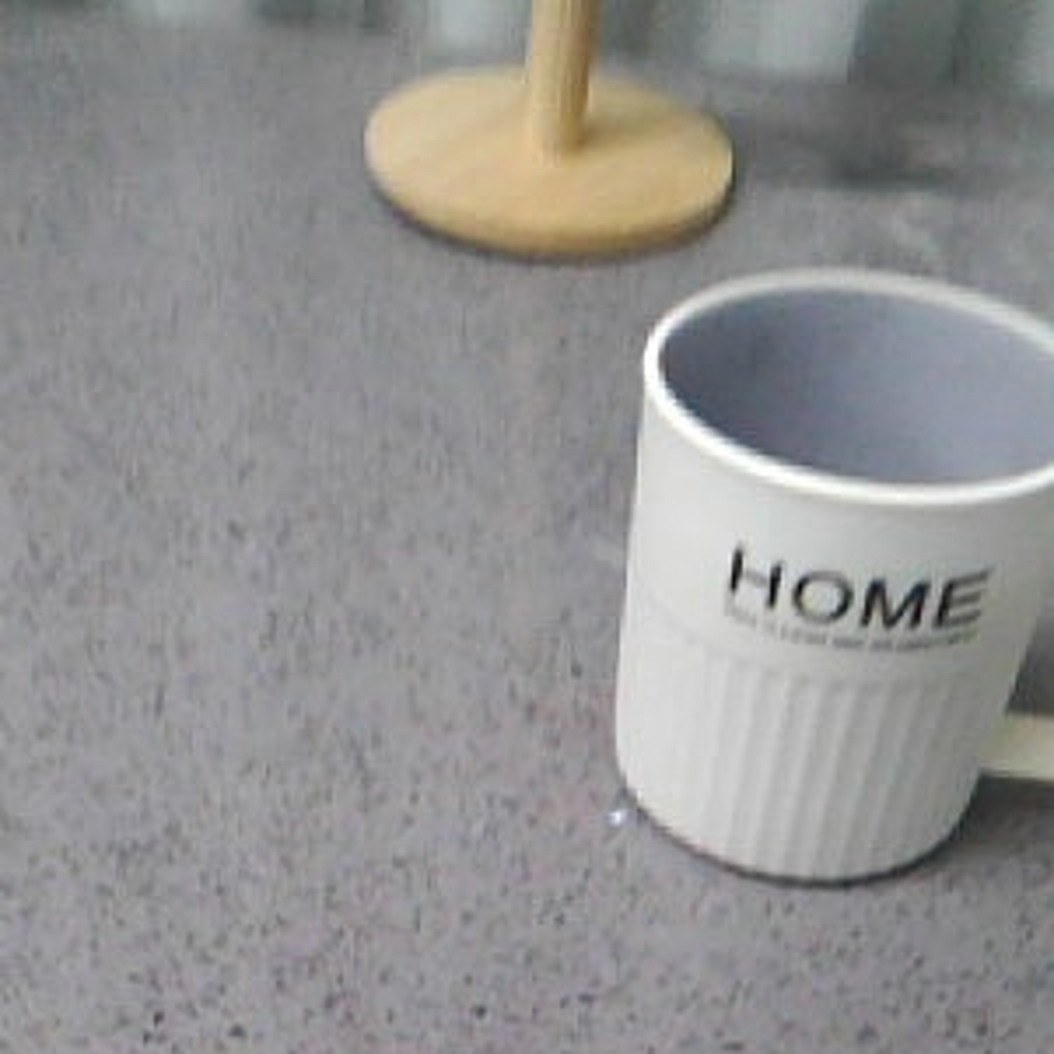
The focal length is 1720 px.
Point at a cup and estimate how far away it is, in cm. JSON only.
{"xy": [877, 449], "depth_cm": 35.8}
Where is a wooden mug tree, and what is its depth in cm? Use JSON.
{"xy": [541, 155], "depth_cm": 57.8}
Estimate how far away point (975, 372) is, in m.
0.34
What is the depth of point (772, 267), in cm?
55.0
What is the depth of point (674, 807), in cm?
34.9
